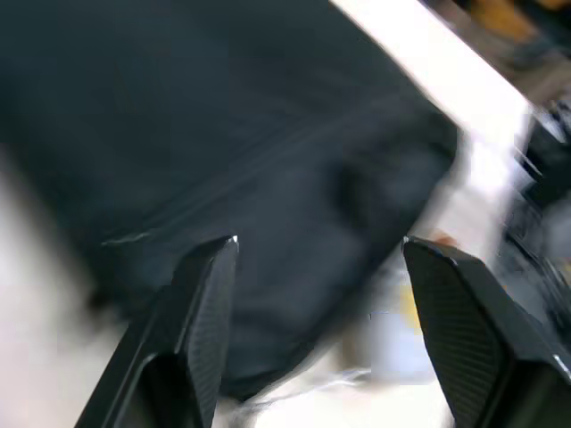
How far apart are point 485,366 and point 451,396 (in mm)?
15

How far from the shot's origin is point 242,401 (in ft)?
0.504

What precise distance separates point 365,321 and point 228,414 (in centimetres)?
9.3

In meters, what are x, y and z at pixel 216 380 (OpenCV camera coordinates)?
(-0.014, 0.035, 0.072)

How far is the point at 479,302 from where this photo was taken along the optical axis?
65 millimetres

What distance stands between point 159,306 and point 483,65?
2.505 feet

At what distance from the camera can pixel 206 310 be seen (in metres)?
0.068

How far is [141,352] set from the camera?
58 mm

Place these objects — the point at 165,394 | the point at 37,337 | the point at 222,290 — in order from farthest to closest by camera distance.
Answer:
the point at 37,337 → the point at 222,290 → the point at 165,394

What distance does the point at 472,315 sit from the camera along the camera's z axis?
6.6cm

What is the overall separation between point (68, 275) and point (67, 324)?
2.2 cm

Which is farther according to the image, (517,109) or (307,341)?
(517,109)

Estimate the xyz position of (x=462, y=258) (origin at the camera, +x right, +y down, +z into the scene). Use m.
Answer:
(0.039, 0.010, 0.077)

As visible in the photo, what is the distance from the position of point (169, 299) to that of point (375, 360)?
16.2 cm

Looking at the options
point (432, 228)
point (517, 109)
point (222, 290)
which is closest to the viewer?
point (222, 290)

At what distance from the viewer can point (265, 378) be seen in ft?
0.541

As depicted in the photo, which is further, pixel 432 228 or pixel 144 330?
pixel 432 228

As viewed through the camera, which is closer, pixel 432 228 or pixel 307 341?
pixel 307 341

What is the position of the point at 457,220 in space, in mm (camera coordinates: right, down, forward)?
(149, 7, 303)

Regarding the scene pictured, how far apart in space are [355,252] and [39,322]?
0.534 ft

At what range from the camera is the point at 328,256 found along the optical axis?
20.6cm

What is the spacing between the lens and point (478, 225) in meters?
0.315

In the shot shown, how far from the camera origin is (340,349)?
191 millimetres
